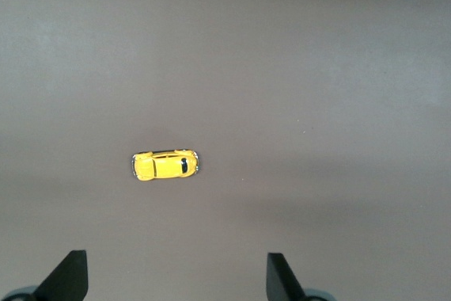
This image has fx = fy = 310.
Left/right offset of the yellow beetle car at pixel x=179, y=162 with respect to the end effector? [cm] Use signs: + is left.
1.9
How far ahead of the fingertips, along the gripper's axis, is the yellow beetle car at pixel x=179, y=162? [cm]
33.7
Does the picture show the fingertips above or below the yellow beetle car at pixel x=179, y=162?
below
